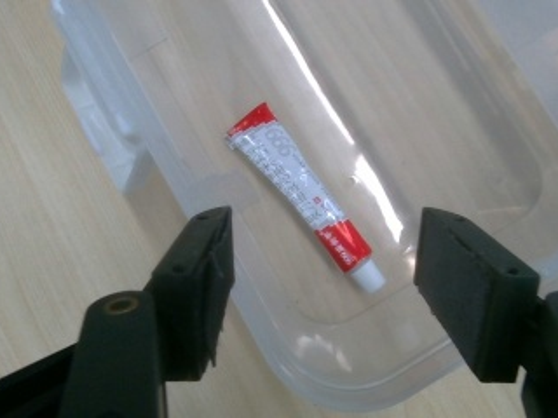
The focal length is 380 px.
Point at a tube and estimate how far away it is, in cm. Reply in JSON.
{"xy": [258, 136], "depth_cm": 22.7}
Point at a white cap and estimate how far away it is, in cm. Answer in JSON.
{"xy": [367, 274], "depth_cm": 23.3}
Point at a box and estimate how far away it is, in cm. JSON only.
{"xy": [471, 108], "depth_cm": 24.1}
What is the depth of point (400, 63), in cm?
24.3
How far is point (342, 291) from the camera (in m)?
0.23
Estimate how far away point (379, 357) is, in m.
0.23
